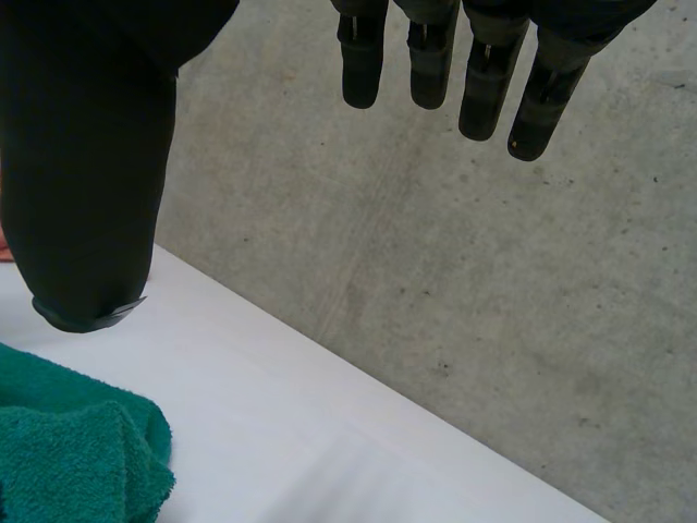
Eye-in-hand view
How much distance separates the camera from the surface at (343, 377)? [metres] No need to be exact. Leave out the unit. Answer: 0.66
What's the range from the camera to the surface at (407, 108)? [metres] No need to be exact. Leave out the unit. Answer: 0.69
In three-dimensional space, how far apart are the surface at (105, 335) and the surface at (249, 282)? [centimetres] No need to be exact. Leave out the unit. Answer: 33
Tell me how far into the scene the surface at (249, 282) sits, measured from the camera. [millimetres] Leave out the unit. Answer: 806
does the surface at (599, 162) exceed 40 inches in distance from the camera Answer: No
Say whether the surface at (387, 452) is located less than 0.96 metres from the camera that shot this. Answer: Yes
